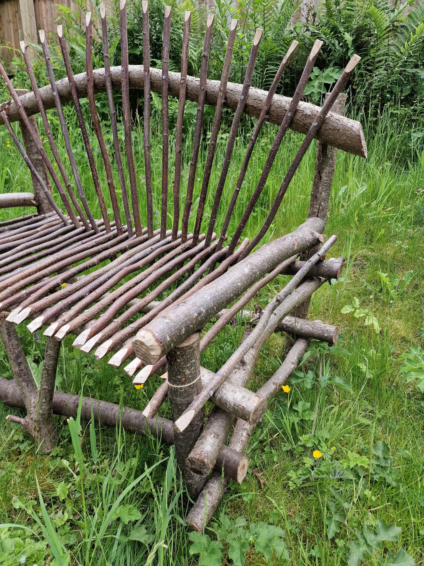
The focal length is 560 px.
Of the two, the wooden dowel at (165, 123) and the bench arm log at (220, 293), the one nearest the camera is the bench arm log.
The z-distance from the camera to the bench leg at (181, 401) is 3.8 ft.
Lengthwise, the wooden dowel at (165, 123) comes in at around 2.1 ft.
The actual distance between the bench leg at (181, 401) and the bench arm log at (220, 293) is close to 0.8 ft.
